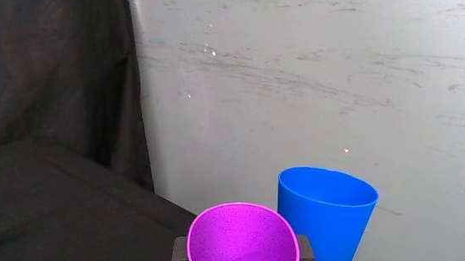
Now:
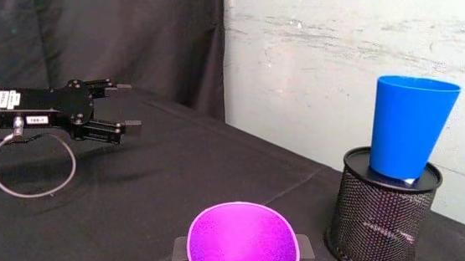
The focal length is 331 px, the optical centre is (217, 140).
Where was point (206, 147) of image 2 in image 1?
[100, 227]
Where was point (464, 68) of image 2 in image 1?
[384, 102]
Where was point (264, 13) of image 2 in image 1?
[176, 40]
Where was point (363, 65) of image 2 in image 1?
[283, 97]
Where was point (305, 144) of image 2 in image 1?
[236, 180]
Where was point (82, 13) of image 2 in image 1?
out of view
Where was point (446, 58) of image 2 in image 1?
[365, 90]
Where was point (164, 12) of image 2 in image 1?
[60, 47]
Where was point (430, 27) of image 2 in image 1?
[345, 57]
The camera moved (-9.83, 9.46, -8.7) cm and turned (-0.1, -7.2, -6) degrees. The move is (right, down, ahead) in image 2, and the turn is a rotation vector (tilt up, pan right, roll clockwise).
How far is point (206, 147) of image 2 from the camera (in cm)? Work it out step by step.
In image 1: (100, 227)
Lens distortion: small
Corrected for the turn = (100, 227) rotated by (0.1, 7.2, 6) degrees = (137, 213)
Shift in x = 137 - 206 = -69 px
Pixels from centre = 137 - 217 = -80 px
Depth = (focal length * move right - pixels from centre * move ahead) / shift = (331 * (-9.83) - (-80) * (-8.7)) / (-69) = (-3253.73 - 696) / (-69) = -3949.73 / (-69) = 57.2 cm
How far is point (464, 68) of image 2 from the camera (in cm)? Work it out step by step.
In image 1: (384, 102)
Lens distortion: small
Corrected for the turn = (384, 102) rotated by (0.1, 7.2, 6) degrees = (443, 120)
Shift in y = 120 - 68 = 52 px
Pixels from centre = 120 - 140 = -20 px
Depth = (focal length * move down - pixels from centre * move ahead) / shift = (331 * 9.46 - (-20) * (-8.7)) / 52 = (3131.26 - 174) / 52 = 2957.26 / 52 = 56.9 cm
